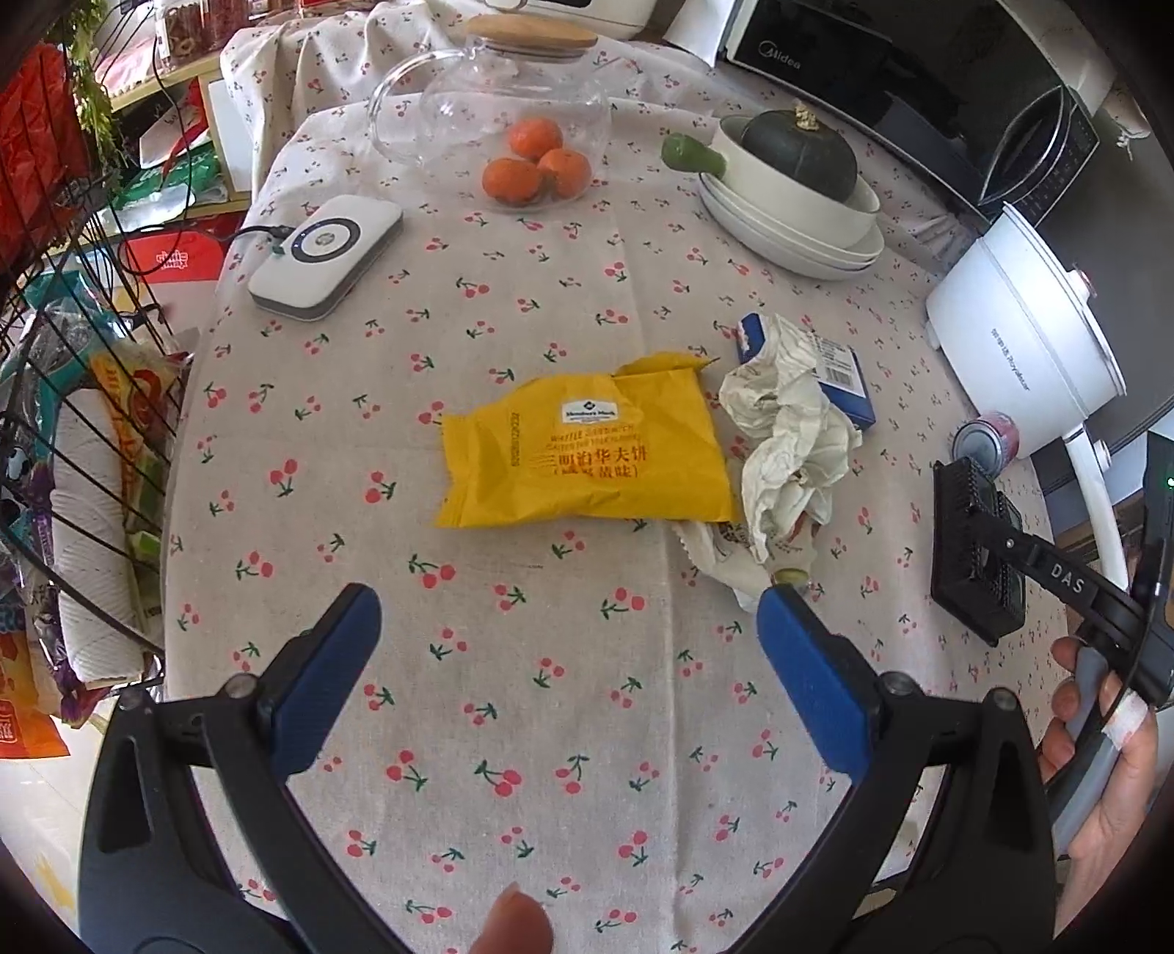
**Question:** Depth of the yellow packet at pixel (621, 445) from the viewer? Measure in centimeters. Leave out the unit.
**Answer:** 17.5

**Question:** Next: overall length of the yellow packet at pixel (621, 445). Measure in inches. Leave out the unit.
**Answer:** 4.4

